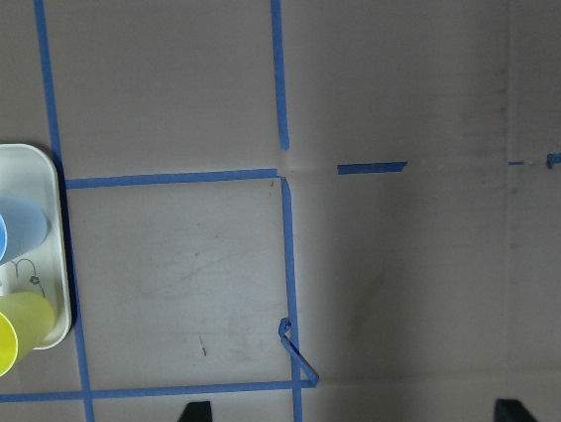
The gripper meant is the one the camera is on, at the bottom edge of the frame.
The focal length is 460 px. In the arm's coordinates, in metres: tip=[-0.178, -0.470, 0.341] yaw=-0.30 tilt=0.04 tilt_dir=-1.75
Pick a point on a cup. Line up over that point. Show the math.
Cup: pixel (23, 218)
Spot straight below the gripper: (329, 247)
Offset right in the image ≈ -0.300 m
Offset up in the image ≈ 0.041 m
Image right, in the arm's axes = (cos(yaw), sin(yaw)) = (cos(-0.30), sin(-0.30)) = (0.955, -0.296)
Image up, in the arm's axes = (-sin(yaw), cos(yaw)) = (0.296, 0.955)
Move = offset right × image right + offset up × image up = -0.300 × (0.955, -0.296) + 0.041 × (0.296, 0.955) = (-0.274, 0.128) m
New position = tip + move = (-0.178, -0.470) + (-0.274, 0.128) = (-0.452, -0.342) m
Distance to move = √((-0.274)² + 0.128²) = 0.302 m
Lined up to begin with (within 0.02 m)? 0.302 ≥ 0.02, so no
